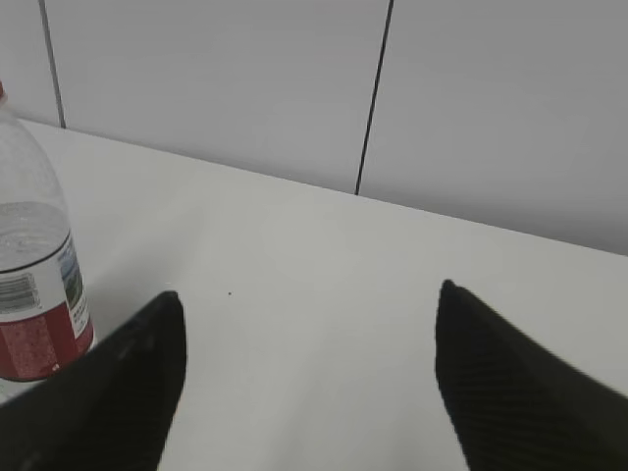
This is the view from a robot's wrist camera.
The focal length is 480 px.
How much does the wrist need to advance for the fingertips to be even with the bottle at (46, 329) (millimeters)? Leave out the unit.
132
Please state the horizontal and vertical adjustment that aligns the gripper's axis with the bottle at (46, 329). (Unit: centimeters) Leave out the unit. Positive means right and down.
[-15.0, 10.0]
